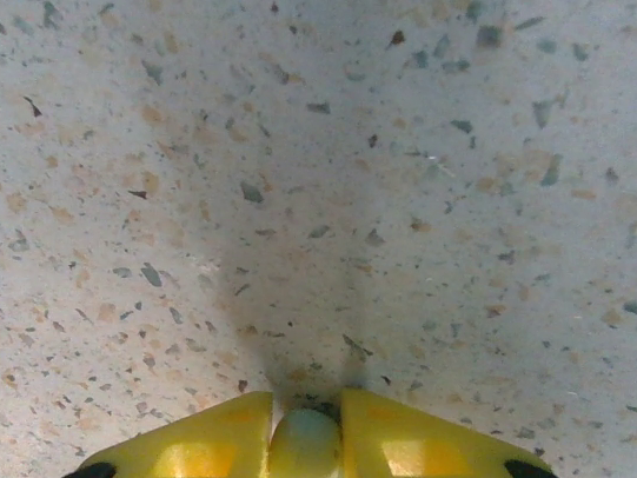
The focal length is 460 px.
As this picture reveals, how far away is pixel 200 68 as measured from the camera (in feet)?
0.221

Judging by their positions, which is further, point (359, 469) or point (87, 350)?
point (87, 350)

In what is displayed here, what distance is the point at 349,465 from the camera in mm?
73

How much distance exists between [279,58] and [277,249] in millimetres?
31

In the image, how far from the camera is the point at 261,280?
82 millimetres

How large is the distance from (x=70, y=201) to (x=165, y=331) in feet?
0.100

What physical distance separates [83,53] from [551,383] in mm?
95

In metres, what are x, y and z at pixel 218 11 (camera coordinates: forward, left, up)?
(0.064, 0.014, 0.032)

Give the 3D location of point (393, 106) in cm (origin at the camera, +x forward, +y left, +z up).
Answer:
(6.6, -1.1, 1.9)

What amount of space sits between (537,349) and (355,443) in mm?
36

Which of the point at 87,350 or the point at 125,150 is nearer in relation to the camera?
the point at 125,150

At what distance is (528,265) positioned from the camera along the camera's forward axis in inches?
2.91

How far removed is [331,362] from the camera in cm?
8.8

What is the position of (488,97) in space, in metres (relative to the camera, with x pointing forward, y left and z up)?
(0.064, -0.023, 0.019)

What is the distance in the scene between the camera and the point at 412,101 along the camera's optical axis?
6.6 centimetres

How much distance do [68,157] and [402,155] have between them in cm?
5.5

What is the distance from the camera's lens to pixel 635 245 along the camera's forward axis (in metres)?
0.070

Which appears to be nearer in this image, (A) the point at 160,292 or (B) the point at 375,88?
(B) the point at 375,88

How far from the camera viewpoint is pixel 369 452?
0.215 ft

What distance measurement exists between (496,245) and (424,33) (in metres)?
0.034

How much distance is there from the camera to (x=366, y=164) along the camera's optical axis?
0.070 m
